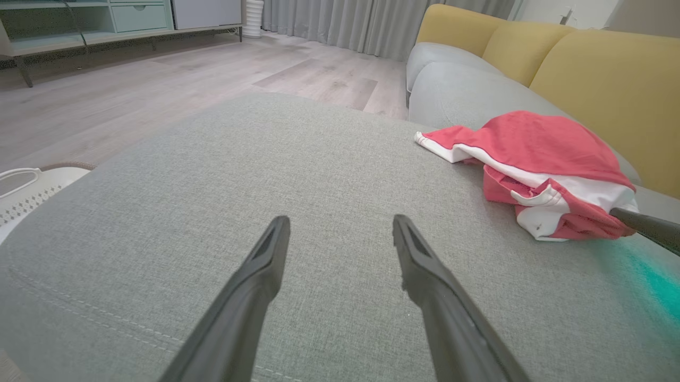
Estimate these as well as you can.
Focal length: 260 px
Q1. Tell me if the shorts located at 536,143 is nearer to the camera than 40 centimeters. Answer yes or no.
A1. yes

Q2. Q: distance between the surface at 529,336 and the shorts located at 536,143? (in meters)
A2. Looks like 0.220 meters.

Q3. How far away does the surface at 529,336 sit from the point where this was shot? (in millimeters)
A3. Its depth is about 187 millimeters.

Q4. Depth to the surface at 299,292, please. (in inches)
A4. Approximately 7.5 inches.

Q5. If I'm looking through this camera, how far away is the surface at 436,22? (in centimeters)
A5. Estimated at 238.8 centimeters.

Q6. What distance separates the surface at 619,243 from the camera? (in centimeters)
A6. Looks like 26.8 centimeters.

